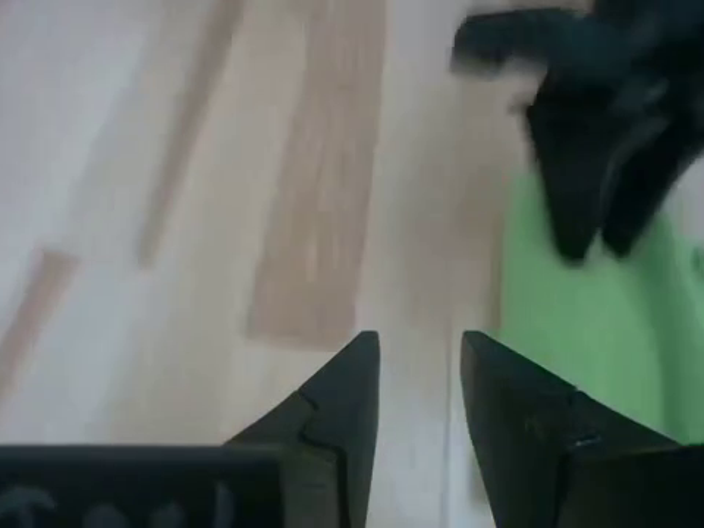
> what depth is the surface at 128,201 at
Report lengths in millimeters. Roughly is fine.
Around 218 mm.
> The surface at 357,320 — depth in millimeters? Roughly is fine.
Maybe 208 mm.
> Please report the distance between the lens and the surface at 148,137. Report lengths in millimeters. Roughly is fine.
Estimated at 236 mm.
